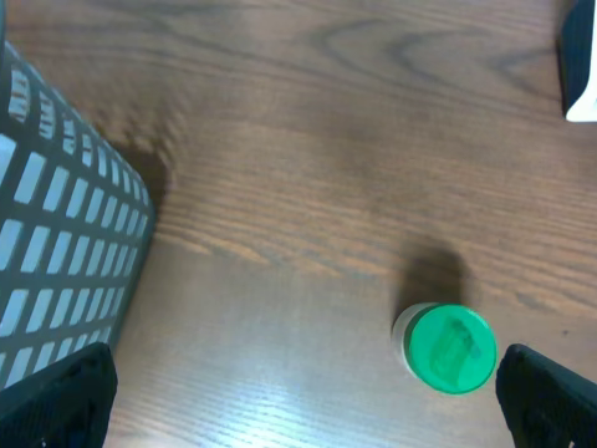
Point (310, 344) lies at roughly 38.9 cm from the camera.
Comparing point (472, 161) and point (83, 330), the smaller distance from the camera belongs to point (83, 330).
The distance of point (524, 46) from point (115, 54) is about 45.3 cm.
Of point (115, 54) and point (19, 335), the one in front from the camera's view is point (19, 335).
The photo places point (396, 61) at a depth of 43.5 cm.
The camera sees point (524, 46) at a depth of 42.7 cm.
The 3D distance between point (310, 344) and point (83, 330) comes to 19.6 cm.
